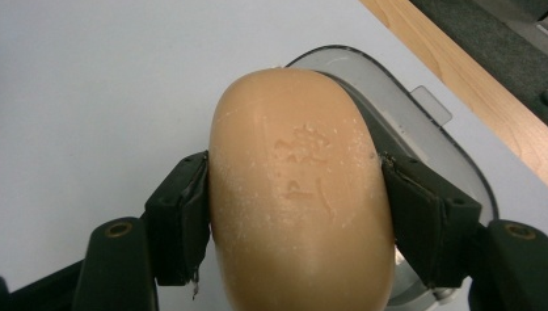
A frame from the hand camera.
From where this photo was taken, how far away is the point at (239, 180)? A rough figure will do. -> Somewhere near 8 cm.
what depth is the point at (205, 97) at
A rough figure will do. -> Estimated at 20 cm.
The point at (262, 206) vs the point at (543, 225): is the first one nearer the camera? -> yep
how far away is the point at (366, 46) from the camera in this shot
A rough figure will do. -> Somewhere near 22 cm.
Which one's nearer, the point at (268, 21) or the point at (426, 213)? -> The point at (426, 213) is in front.
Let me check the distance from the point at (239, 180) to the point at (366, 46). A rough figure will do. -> My estimate is 19 cm.
